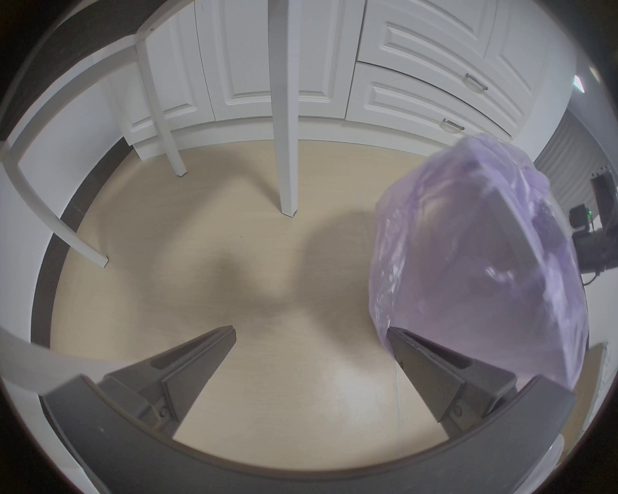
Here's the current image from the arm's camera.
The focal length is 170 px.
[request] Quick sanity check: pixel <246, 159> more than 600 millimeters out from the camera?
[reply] no
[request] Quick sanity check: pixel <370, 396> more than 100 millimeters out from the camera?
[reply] yes
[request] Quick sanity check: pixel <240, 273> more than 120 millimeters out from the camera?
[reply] yes
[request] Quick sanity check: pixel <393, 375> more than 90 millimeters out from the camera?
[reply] yes
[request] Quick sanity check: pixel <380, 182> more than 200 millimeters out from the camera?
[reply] yes
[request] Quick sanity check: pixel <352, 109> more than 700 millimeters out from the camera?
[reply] no
